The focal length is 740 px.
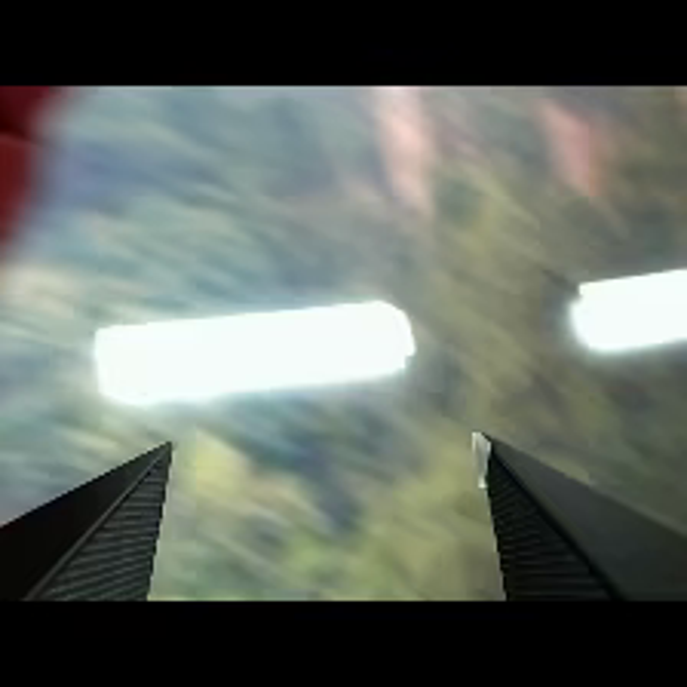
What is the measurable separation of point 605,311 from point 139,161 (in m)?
0.347

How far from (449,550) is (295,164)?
26.1cm

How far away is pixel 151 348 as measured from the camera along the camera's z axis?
0.411 metres

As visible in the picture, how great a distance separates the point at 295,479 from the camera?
429mm

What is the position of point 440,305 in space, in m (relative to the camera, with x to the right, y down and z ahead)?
(0.079, -0.033, 0.488)

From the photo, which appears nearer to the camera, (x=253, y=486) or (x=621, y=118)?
(x=253, y=486)

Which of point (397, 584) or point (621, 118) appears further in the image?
point (621, 118)

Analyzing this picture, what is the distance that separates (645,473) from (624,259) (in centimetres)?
16.4

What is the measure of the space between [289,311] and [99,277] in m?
0.112

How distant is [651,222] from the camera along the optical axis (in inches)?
23.32

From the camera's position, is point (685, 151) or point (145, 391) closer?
point (145, 391)

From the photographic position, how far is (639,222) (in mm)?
585

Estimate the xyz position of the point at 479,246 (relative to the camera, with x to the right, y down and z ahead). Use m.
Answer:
(0.112, -0.076, 0.515)

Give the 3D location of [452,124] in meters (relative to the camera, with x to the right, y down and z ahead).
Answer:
(0.096, -0.168, 0.533)

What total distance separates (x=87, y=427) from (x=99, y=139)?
16.7 cm

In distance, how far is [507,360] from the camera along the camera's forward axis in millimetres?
501

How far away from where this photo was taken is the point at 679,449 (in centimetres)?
55.3

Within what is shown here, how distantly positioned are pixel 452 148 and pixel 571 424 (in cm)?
21.3

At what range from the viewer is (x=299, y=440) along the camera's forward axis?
1.421 ft

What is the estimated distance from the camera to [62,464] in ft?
1.249

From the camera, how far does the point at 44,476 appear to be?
37.6cm
